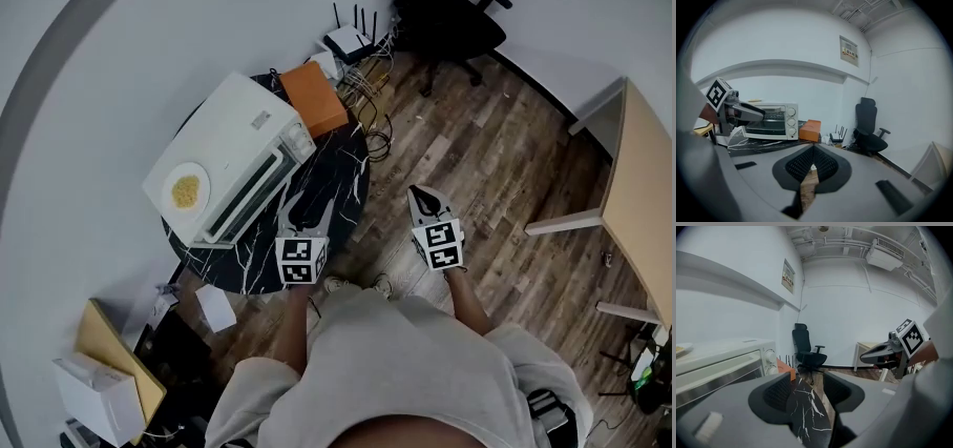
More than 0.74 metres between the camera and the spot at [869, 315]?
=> yes
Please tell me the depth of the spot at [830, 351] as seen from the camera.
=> The depth of the spot at [830, 351] is 1.74 metres.
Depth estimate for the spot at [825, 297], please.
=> The depth of the spot at [825, 297] is 1.61 metres.
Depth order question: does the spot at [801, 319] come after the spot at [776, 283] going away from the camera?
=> yes
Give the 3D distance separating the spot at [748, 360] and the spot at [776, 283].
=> The distance separating the spot at [748, 360] and the spot at [776, 283] is roughly 0.98 metres.
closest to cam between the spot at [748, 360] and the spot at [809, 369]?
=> Depth-wise, of the spot at [748, 360] and the spot at [809, 369], the nearer is the spot at [748, 360].
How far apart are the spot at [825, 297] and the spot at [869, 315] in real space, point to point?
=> A string stretched from the spot at [825, 297] to the spot at [869, 315] would measure 1.17 metres.
